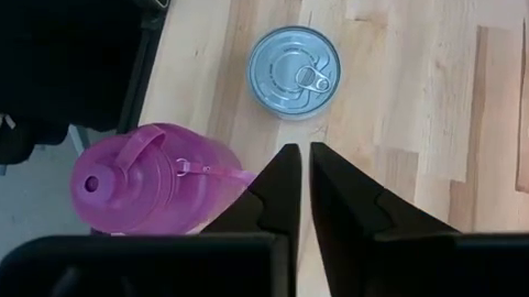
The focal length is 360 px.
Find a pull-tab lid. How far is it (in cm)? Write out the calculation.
Position in the image: (294, 73)
Endpoints: (253, 91), (334, 50)
Apparent size = sqrt((334 - 253)^2 + (91 - 50)^2) = 91 px
True size ≈ 8.3 cm
Depth = focal length * true size / apparent size = 360 * 8.3 / 91 = 32.8 cm
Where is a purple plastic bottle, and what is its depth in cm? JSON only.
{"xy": [160, 177], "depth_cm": 17.3}
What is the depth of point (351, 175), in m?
0.083
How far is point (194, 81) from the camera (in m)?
0.366
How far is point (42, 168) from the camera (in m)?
1.242
